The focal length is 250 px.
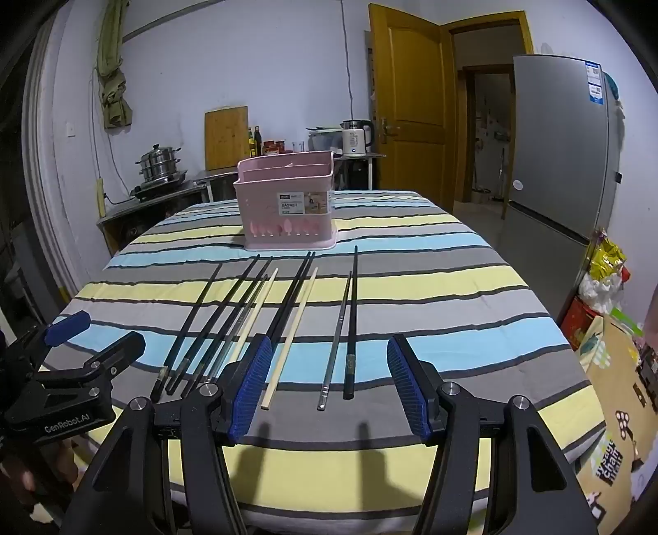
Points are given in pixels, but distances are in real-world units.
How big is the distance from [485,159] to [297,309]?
4037 millimetres

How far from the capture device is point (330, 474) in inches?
4.69

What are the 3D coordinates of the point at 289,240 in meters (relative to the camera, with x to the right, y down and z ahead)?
(-0.057, -0.054, 0.375)

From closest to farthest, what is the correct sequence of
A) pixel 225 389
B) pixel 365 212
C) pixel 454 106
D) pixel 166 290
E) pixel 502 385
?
pixel 225 389, pixel 502 385, pixel 166 290, pixel 365 212, pixel 454 106

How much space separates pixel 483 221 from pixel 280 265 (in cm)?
288.5

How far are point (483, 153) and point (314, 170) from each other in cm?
382.9

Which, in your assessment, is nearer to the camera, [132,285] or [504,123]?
[132,285]

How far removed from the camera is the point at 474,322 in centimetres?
21.9

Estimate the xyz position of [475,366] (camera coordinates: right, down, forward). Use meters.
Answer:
(0.124, 0.075, 0.175)

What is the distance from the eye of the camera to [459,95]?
223.8 cm

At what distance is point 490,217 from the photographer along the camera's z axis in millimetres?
2536

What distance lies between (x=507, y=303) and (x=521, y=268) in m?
1.048

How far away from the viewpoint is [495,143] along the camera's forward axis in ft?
9.460

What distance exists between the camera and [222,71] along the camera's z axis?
1218 mm

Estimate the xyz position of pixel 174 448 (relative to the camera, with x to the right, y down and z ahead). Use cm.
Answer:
(-10.8, 12.1, 12.3)

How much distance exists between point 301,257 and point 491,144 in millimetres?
4108

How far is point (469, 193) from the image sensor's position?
3010 mm

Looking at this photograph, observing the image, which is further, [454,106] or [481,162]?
[481,162]

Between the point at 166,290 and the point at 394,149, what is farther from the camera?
the point at 394,149

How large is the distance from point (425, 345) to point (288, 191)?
0.260 m

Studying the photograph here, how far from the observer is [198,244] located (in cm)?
42.6

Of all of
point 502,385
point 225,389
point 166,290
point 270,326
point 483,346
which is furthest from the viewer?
point 166,290

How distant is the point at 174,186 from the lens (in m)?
1.174
